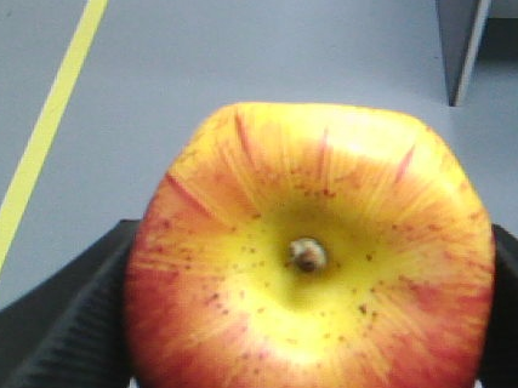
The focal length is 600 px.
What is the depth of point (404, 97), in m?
1.507
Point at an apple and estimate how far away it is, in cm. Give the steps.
Location: (309, 277)
Opposite edges: (129, 264), (493, 264)
Apparent size = 493 - 129 = 364 px
Physical size ~ 6.7 cm
Depth = focal length * physical size / apparent size = 600 * 6.7 / 364 = 11.0 cm
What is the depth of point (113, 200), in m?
1.352
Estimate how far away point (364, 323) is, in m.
0.106
